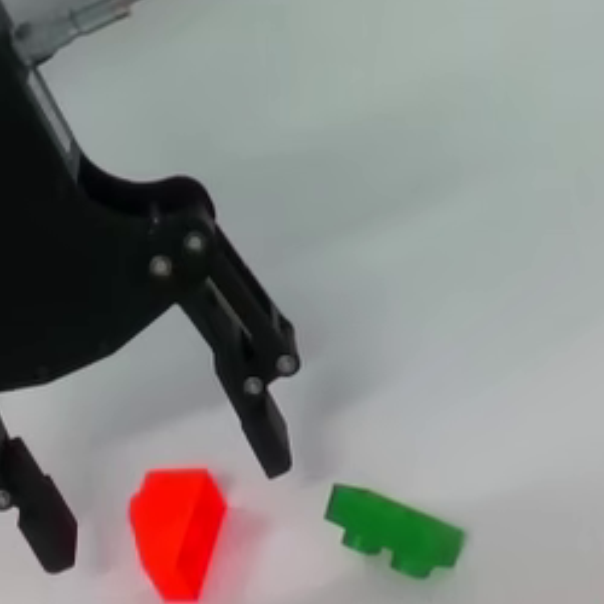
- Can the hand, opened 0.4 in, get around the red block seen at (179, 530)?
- no
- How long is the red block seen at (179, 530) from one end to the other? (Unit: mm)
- I'd put the red block seen at (179, 530) at 34 mm.
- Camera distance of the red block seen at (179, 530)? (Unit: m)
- Depth: 0.383 m.
